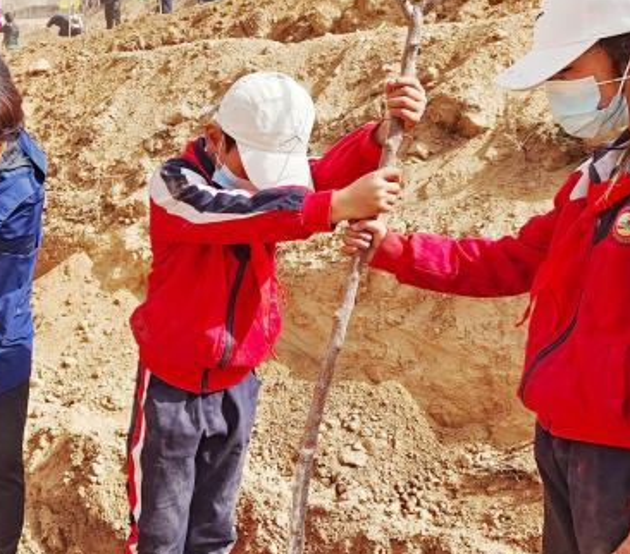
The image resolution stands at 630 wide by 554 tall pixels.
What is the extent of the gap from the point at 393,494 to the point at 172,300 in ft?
4.85

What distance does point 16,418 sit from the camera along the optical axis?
2564 millimetres

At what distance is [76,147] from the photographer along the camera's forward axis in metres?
5.76

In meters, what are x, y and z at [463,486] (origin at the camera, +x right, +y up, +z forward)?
(0.55, -0.78, 3.41)

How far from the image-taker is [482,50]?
4770 millimetres

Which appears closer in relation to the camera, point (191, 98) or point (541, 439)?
point (541, 439)

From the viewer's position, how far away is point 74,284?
4.78m

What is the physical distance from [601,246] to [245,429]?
3.90ft

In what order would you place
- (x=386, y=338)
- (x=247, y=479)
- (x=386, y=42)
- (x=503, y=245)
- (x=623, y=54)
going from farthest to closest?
(x=386, y=42), (x=386, y=338), (x=247, y=479), (x=503, y=245), (x=623, y=54)

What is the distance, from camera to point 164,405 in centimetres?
236

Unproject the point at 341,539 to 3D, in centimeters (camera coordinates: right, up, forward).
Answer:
(9, -85, 292)

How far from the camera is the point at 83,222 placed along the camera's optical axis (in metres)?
5.14

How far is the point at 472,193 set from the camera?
13.7ft

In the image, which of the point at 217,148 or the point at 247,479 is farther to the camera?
the point at 247,479

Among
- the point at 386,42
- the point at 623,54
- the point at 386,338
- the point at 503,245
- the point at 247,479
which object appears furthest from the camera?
the point at 386,42

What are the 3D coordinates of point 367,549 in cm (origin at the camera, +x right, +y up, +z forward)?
(17, -87, 287)

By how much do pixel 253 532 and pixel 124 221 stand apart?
2.51 metres

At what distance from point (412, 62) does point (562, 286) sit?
635 millimetres

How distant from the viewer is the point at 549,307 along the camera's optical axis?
1855mm

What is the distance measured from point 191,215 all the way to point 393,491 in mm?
1683

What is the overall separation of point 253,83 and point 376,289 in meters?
1.84

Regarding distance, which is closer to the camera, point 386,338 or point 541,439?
point 541,439

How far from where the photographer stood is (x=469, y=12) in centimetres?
645
